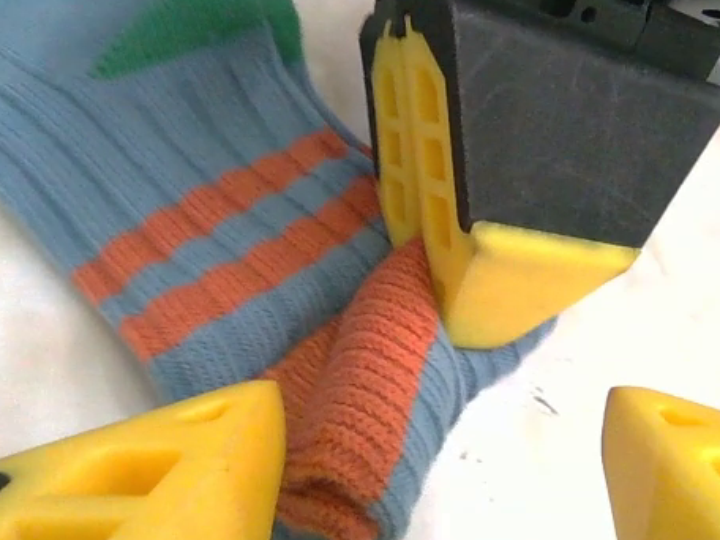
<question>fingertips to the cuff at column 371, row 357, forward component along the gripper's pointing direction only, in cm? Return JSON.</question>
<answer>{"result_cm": 1.8}</answer>
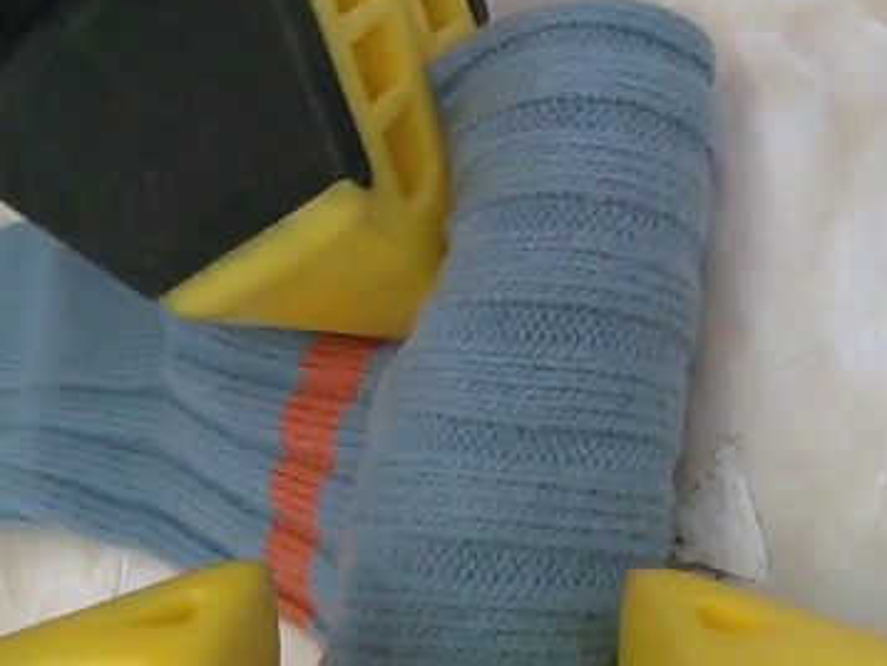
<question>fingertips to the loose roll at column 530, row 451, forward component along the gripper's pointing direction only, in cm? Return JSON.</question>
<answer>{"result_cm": 1.3}</answer>
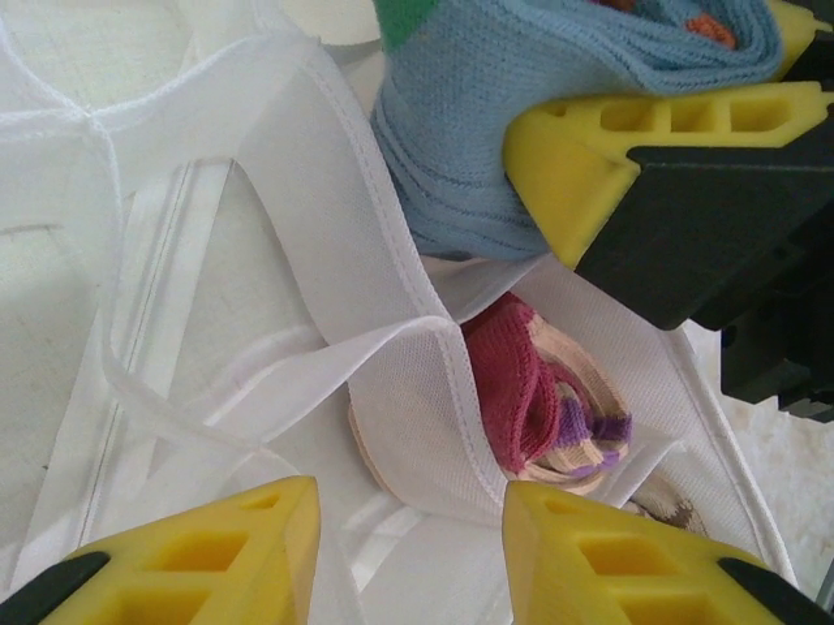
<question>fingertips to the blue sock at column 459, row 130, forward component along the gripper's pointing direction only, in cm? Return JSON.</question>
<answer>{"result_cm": 5.6}</answer>
